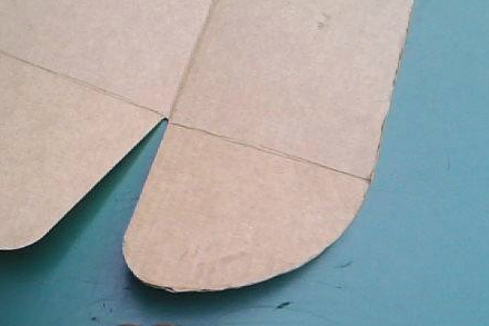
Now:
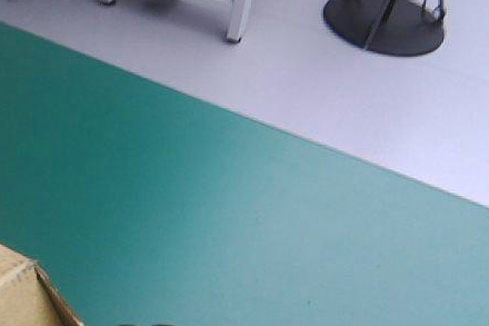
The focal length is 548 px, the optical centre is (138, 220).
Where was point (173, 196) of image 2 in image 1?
out of view
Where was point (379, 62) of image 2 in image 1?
out of view
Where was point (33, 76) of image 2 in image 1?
out of view
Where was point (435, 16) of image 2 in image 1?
out of view
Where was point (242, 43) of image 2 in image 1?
out of view
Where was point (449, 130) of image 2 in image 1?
out of view
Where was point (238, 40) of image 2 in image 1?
out of view
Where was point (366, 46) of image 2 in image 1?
out of view
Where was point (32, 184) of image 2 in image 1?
out of view
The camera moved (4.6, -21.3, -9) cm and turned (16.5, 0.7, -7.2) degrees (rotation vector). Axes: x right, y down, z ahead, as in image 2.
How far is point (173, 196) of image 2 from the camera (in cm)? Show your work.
Same point in image 1: out of view, so can't triangulate
Estimated depth ≈ 59.1 cm
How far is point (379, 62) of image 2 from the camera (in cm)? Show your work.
Same point in image 1: out of view, so can't triangulate
Estimated depth ≈ 215.7 cm
